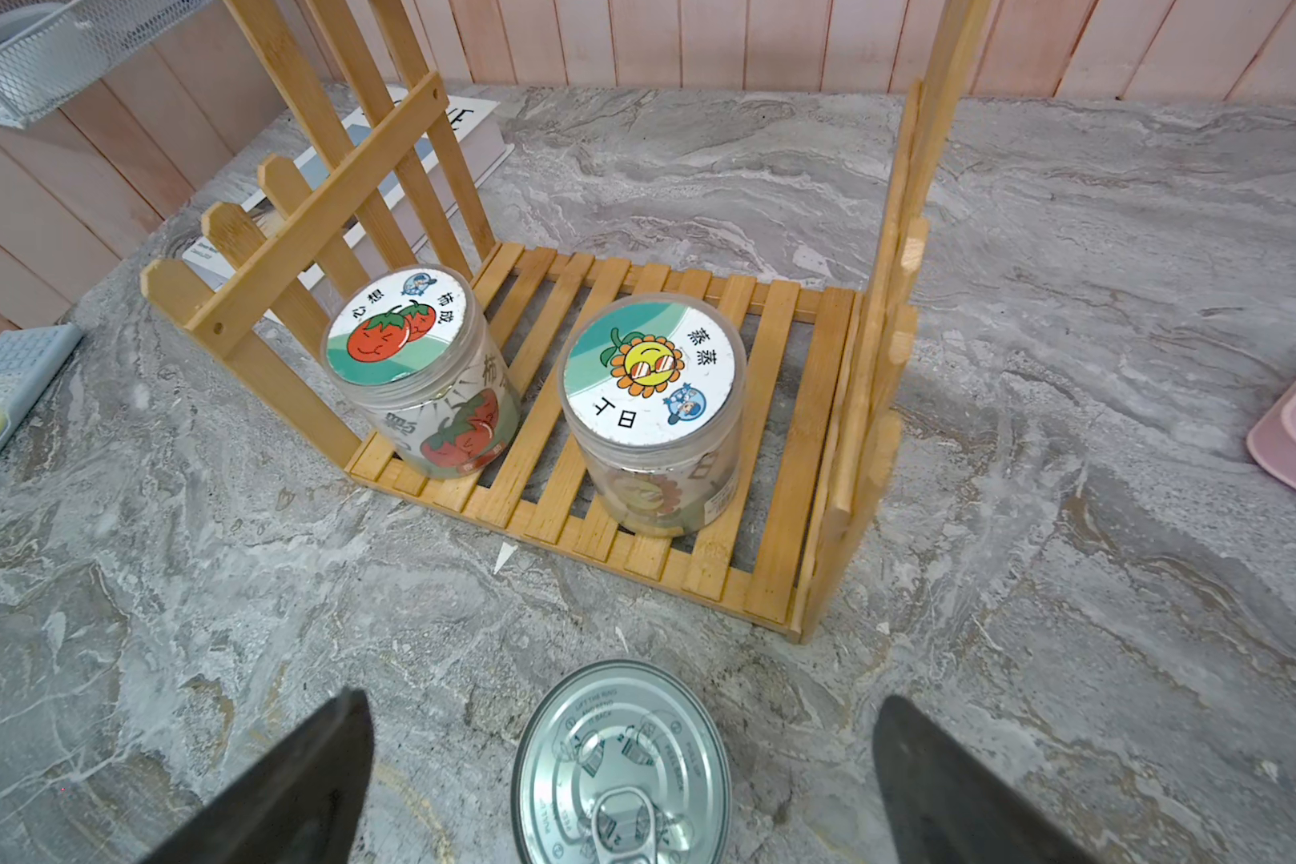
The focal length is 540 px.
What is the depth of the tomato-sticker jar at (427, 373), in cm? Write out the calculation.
Actual span ≈ 7.2 cm
Opposite edges: (361, 407), (492, 341)
Apparent span = √((492 − 361)² + (407 − 341)²) = 147 px
Distance = focal length × actual span ÷ apparent span = 540 × 7.2 ÷ 147 = 26.4 cm
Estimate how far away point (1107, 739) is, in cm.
22.9
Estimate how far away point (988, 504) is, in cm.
28.7
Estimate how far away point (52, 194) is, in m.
0.529
